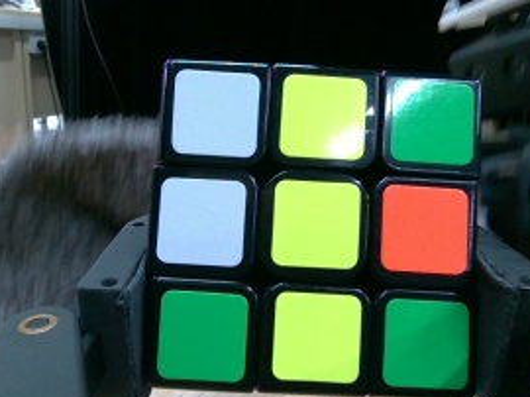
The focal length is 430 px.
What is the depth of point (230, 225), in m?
0.083
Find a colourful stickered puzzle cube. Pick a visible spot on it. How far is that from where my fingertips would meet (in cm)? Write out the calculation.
Where the fingertips would meet: at (291, 260), depth ≈ 11.2 cm
Colourful stickered puzzle cube: at (313, 299), depth ≈ 8.3 cm
Ahead = object depth - fingertip depth = 8.3 - 11.2 = -2.9 cm
Right of the fingertips ≈ 0.1 cm
Down from the fingertips ≈ 0.6 cm
Distance = √(ahead² + right² + down²) = √((-2.9)² + 0.1² + 0.6²) = 3.0 cm
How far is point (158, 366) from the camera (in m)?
0.084
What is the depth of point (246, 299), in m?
0.083
